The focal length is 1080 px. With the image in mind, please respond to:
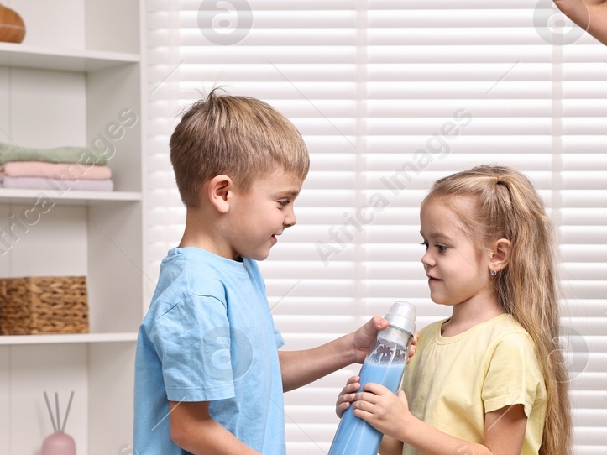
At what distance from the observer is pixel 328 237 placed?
2.82m

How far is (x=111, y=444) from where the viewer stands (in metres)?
2.78

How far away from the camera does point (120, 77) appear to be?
277cm

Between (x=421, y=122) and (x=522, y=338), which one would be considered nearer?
(x=522, y=338)

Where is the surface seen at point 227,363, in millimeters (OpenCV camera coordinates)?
(-86, 155, 1256)

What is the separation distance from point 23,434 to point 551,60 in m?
1.65

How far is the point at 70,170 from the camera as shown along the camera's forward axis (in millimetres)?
2629

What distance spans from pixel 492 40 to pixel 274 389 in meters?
1.64

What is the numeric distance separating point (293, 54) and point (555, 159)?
2.43ft

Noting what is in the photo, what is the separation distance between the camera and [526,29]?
275 cm

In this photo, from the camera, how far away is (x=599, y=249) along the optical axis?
271 centimetres

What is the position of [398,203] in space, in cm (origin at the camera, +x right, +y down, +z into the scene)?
(25, -6, 281)

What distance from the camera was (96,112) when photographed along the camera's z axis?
285 cm

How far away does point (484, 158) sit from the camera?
2761 mm

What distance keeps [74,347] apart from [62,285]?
0.24 meters

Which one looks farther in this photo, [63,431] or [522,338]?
[63,431]

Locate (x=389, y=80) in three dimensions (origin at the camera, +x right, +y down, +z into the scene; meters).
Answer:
(0.23, -0.39, 2.81)

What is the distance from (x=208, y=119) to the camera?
1.36 metres

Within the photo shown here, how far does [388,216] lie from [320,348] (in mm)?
1307

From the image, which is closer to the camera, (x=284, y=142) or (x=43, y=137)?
(x=284, y=142)

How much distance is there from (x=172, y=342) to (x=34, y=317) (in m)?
1.48
